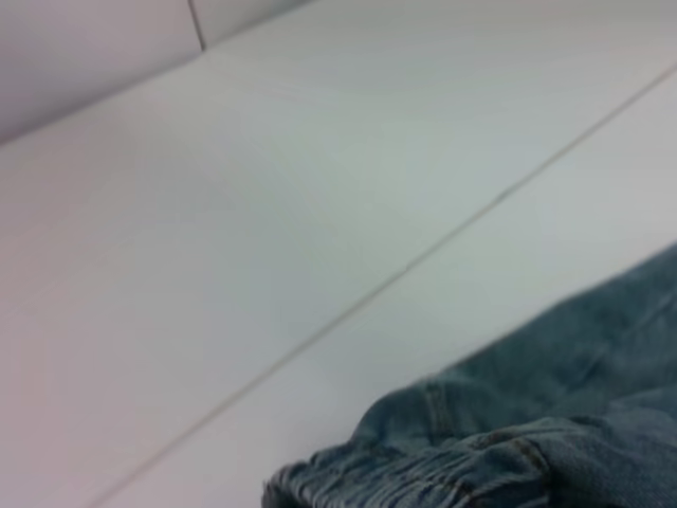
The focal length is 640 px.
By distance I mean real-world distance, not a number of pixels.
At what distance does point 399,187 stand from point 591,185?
0.155m

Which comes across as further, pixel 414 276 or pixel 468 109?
pixel 468 109

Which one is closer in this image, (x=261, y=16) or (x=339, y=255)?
(x=339, y=255)

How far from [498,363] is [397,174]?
0.239 m

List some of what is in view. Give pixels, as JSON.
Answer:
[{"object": "waist", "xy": [422, 472]}]

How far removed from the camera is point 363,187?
56.9 centimetres

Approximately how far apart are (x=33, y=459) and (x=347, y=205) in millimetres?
300

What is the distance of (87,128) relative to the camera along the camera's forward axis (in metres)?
0.768

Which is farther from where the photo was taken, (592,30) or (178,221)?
(592,30)

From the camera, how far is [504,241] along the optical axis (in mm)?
482

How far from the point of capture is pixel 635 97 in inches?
24.51

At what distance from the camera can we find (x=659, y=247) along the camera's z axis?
45.1cm

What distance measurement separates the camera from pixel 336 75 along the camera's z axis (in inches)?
30.71

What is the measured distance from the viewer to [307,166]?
2.015ft

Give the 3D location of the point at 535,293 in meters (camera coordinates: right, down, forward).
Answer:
(0.137, 0.025, 0.434)

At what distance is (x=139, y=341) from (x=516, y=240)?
0.931 feet

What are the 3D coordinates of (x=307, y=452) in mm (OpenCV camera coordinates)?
(-14, 110, 363)

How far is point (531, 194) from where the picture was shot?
0.526 meters
